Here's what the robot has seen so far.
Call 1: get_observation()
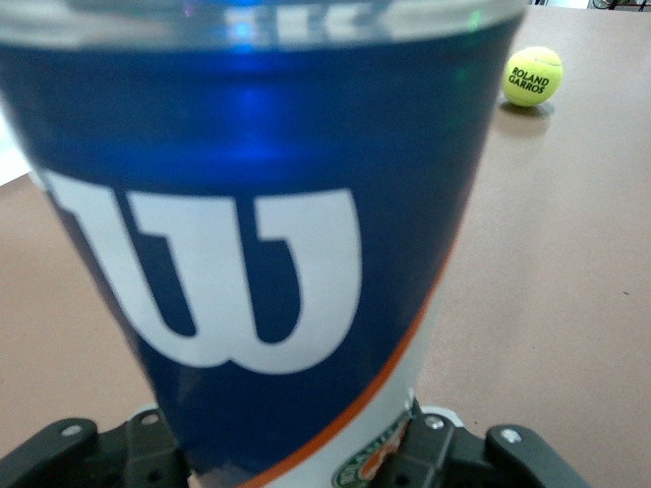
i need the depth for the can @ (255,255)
7.4 cm

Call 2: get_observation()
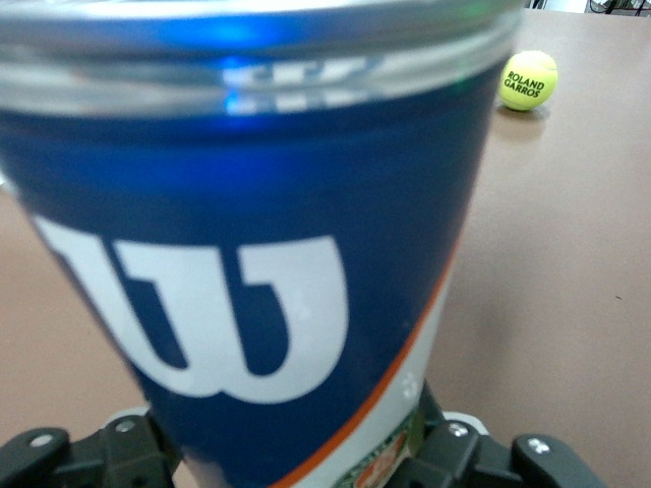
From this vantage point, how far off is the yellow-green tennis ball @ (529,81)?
45.0 cm

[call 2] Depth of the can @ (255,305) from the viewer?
8.4 cm

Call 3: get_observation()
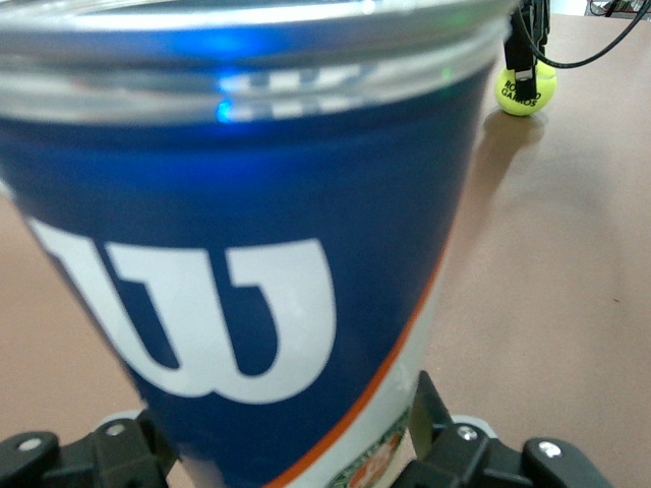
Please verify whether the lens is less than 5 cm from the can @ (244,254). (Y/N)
N

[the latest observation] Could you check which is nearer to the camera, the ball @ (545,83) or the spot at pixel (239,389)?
the spot at pixel (239,389)

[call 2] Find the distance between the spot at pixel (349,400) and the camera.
9.9 cm

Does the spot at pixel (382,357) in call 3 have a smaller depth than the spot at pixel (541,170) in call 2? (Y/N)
Y

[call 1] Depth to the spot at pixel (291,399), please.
8.4 cm

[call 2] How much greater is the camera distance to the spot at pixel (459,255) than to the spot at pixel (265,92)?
23.1 cm

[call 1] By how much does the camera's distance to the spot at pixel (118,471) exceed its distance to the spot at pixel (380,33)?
2.7 cm

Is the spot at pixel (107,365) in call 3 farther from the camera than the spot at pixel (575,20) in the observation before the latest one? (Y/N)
N

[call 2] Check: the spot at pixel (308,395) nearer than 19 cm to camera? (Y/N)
Y

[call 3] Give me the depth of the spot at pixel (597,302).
27.5 cm

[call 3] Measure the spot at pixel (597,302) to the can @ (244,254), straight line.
28.8 cm

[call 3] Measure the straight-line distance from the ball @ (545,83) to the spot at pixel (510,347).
35.1 cm

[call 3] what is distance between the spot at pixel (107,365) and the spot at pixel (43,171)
21.1 cm

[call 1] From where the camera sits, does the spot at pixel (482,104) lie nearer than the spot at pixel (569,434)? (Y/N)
Y

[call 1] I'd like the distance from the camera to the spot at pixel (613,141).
43.2 cm

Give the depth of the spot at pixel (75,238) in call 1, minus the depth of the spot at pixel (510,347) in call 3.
-17.1 cm

